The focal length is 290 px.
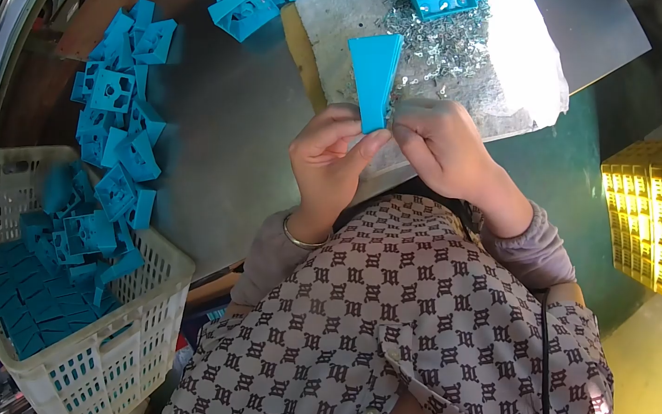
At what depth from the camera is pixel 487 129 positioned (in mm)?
340

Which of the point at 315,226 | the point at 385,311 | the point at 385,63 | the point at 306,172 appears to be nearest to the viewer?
the point at 385,63

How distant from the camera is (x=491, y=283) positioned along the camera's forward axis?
0.214 m

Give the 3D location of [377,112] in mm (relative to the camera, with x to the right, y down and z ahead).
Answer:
(40, -80, 232)

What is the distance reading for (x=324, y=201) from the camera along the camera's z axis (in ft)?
0.914

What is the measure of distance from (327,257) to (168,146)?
40.1 cm

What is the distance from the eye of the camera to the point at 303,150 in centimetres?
26.0

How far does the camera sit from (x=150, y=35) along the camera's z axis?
0.426 meters

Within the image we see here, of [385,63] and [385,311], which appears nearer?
[385,63]

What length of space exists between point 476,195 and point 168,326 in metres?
0.564

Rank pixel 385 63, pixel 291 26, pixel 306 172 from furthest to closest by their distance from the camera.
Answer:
pixel 291 26 > pixel 306 172 > pixel 385 63

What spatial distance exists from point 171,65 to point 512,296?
2.106ft

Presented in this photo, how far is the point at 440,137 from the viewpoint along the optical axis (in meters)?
0.215

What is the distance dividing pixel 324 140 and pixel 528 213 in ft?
0.737

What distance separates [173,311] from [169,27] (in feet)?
1.811

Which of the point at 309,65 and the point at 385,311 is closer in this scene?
the point at 385,311

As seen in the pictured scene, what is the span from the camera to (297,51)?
1.196 feet

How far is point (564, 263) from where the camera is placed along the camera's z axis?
0.252 m

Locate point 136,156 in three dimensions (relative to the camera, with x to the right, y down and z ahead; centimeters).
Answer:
(-36.9, -9.0, 44.6)

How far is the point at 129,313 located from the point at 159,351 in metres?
0.226

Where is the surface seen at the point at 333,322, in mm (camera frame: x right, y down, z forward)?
(2, 101, 236)

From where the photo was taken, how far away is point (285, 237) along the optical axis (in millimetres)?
319
